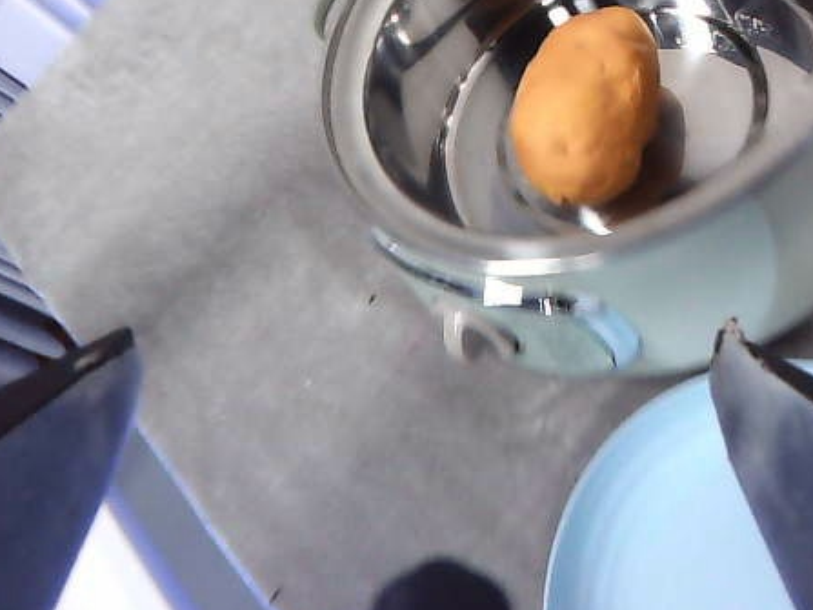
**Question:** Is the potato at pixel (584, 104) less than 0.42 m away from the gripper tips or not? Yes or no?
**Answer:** yes

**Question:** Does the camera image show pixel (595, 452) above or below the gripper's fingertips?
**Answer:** below

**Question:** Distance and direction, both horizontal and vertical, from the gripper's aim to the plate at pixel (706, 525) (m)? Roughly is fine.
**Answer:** right 0.11 m / down 0.18 m

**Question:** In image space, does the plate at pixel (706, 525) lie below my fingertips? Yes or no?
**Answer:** yes

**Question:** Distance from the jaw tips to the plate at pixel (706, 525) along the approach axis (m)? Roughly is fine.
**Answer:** approx. 0.15 m

